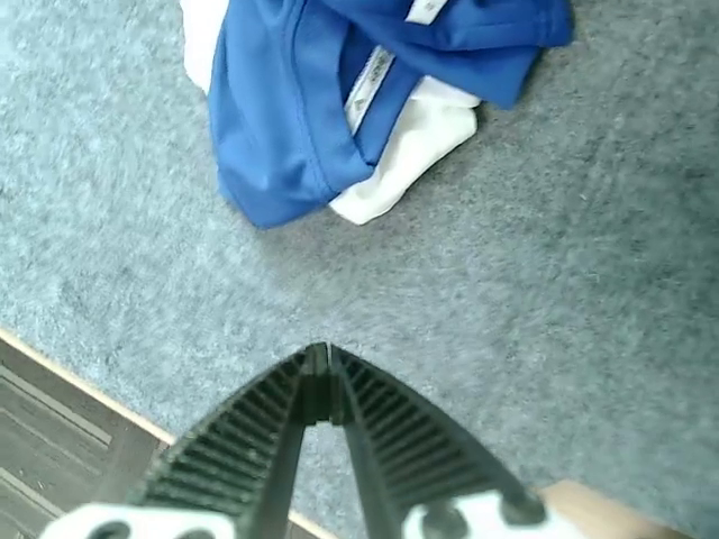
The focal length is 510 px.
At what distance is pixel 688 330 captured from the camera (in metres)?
0.23

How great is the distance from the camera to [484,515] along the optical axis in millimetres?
74

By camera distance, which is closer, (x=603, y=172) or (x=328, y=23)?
(x=328, y=23)

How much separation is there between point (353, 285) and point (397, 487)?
19.3 cm

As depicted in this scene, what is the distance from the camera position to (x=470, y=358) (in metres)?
0.26

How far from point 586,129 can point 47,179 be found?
0.32 meters

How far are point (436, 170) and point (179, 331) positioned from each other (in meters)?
0.18

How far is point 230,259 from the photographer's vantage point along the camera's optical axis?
0.29m

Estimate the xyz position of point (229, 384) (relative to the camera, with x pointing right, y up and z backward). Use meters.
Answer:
(-0.075, -0.066, -0.297)

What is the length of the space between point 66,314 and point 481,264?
0.26 m

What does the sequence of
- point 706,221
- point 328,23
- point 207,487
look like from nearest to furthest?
point 207,487, point 328,23, point 706,221

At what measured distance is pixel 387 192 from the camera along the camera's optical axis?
242 millimetres

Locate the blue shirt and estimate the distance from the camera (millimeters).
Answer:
[293, 111], 228 millimeters

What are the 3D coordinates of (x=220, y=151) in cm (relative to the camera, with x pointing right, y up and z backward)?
(-6.6, 5.8, -24.6)

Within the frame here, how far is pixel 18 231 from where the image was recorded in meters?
0.33

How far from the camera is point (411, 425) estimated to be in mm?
98

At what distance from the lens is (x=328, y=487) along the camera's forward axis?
284 mm

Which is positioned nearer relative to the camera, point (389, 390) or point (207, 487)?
point (207, 487)
